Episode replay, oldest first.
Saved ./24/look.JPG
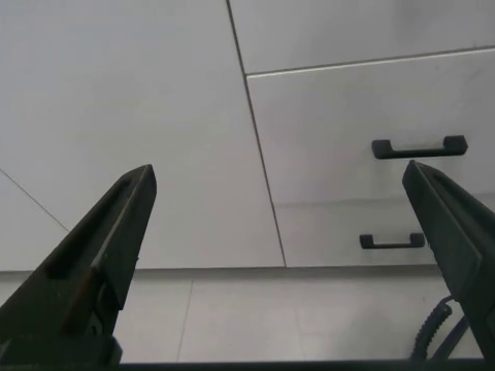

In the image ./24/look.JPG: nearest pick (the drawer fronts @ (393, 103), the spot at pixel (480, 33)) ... spot at pixel (480, 33)
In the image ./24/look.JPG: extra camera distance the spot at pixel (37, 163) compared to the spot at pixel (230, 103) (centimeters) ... 9.8
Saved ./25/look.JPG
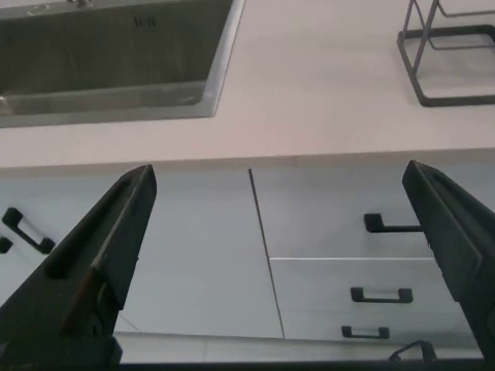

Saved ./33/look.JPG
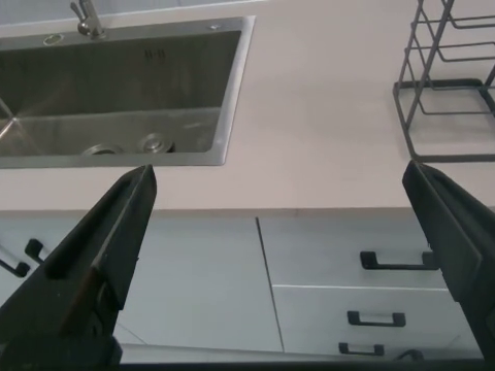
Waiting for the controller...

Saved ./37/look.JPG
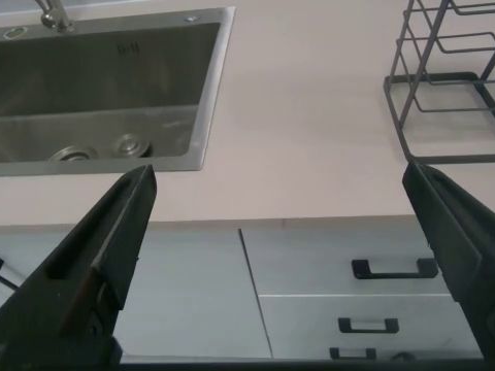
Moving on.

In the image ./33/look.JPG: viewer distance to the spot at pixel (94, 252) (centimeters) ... 8.5
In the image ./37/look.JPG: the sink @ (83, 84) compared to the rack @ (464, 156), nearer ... rack
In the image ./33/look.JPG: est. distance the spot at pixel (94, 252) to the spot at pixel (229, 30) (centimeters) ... 59.1
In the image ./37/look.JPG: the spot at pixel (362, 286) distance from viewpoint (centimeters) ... 45.3
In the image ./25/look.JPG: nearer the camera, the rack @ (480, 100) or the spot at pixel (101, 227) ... spot at pixel (101, 227)
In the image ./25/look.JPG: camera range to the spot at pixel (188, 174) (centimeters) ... 34.4
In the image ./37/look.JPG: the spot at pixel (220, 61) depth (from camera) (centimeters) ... 45.7
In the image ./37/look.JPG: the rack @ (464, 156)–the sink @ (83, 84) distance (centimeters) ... 67.1
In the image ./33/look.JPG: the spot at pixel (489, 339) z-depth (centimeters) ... 7.9
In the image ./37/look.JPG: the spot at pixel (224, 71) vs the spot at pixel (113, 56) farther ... spot at pixel (113, 56)
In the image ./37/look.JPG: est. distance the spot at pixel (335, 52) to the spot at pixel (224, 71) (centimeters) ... 15.3
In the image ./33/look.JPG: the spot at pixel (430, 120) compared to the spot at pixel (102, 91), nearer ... spot at pixel (430, 120)
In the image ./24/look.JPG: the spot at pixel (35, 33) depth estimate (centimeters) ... 30.0
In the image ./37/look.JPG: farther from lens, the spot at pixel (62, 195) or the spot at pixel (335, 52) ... spot at pixel (335, 52)
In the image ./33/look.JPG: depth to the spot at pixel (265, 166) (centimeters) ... 36.1
